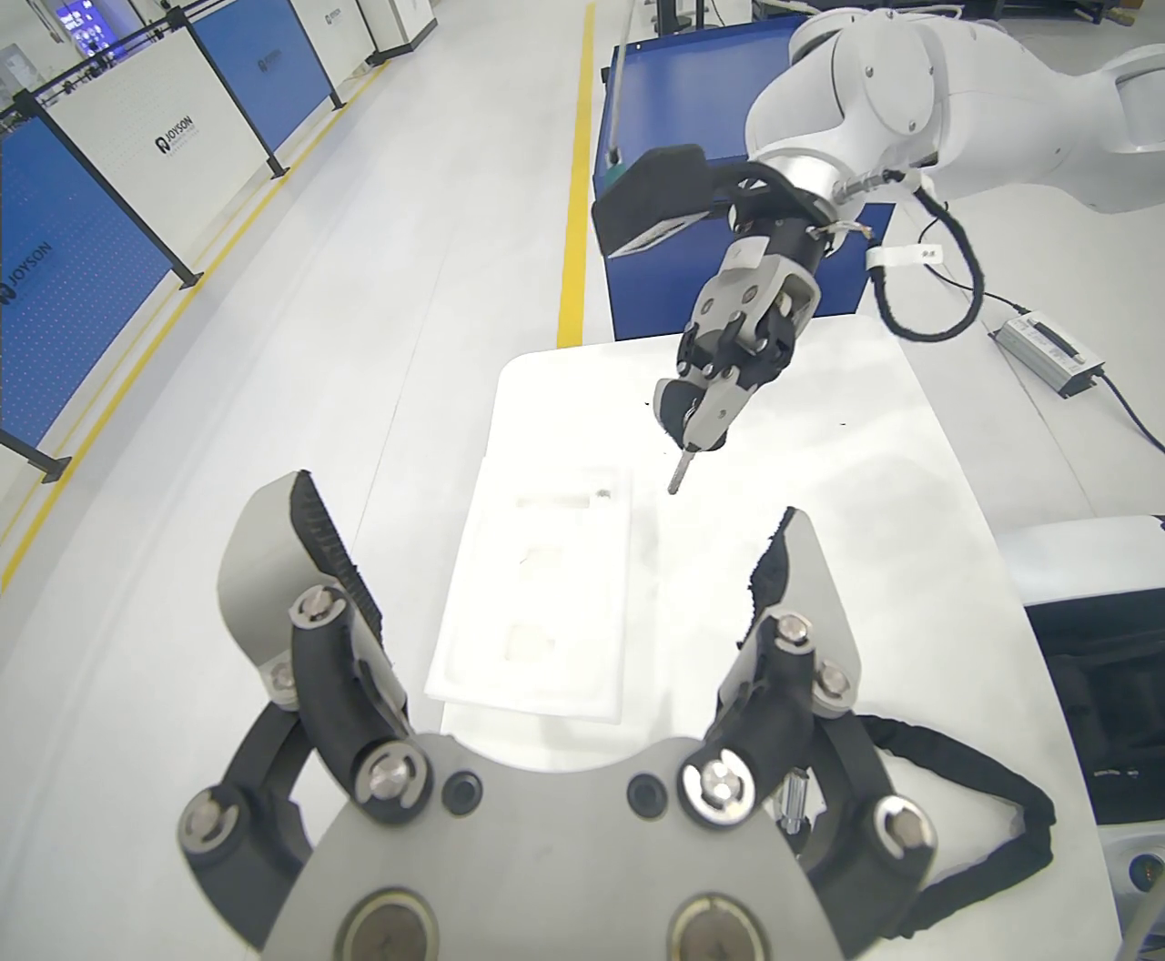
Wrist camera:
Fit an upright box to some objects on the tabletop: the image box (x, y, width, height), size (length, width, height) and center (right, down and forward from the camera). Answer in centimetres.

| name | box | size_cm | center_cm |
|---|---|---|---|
| white plastic tray | [425, 458, 207, 265] | [28.4, 19.9, 4.1] | [-4.7, 11.2, 50.3] |

